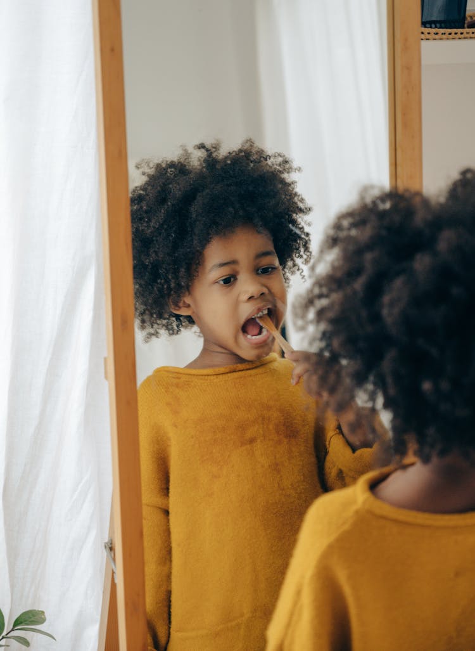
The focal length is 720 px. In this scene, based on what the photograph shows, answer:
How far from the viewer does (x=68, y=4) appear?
128 centimetres

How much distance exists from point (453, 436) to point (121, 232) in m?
0.55

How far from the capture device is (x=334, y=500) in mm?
697

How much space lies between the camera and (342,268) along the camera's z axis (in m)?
0.70

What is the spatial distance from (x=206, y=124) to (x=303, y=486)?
56 cm

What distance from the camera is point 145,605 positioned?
105cm

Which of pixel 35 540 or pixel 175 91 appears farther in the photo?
pixel 35 540

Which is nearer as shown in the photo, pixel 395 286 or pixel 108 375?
pixel 395 286

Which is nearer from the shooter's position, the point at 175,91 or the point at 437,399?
the point at 437,399

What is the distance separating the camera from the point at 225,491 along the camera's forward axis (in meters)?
1.05

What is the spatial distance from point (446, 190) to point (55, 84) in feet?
2.70

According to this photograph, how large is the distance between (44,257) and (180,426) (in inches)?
18.7

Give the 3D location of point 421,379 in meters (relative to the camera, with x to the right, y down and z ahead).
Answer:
(0.16, 0.05, 0.64)

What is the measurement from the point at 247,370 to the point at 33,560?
0.63 metres

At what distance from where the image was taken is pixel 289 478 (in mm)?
1071

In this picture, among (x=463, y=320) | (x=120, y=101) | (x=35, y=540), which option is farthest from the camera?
(x=35, y=540)

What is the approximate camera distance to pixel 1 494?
1.34m

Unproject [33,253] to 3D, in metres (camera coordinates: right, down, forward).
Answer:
(-0.38, -0.13, 1.34)

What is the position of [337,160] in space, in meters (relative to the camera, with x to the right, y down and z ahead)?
(0.16, -0.26, 1.14)

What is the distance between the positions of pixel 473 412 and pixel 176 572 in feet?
1.96

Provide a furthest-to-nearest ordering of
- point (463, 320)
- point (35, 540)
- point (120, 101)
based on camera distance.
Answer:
point (35, 540) → point (120, 101) → point (463, 320)

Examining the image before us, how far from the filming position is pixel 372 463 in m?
1.06

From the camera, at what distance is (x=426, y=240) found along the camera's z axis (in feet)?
2.24
